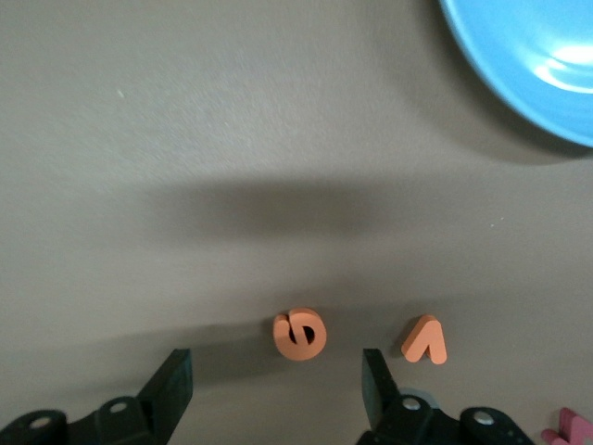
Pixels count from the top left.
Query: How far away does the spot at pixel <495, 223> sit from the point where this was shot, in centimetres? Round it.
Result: 18 centimetres
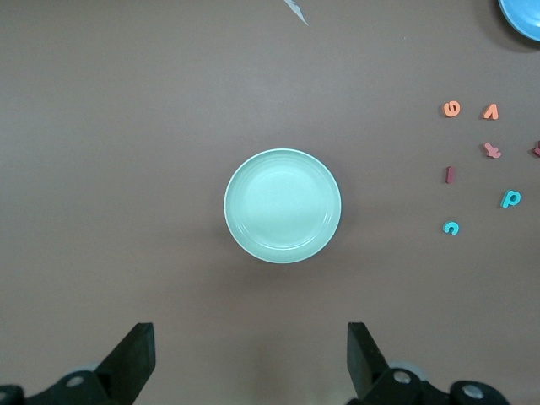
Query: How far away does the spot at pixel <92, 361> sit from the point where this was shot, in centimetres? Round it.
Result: 64 centimetres
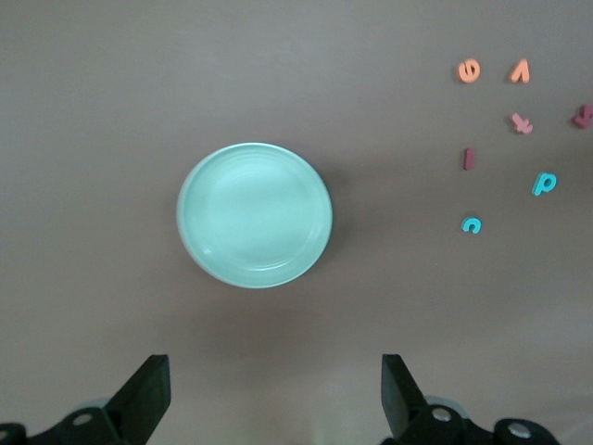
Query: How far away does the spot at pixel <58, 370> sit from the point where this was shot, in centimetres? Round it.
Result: 55 centimetres
